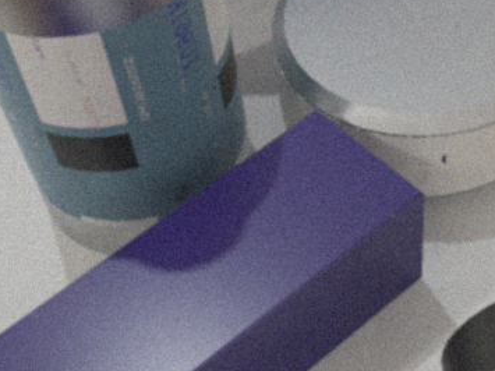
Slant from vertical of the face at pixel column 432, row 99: 90 deg
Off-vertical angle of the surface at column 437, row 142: 1 deg
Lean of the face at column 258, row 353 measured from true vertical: 0 deg
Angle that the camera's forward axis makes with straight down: 39 deg
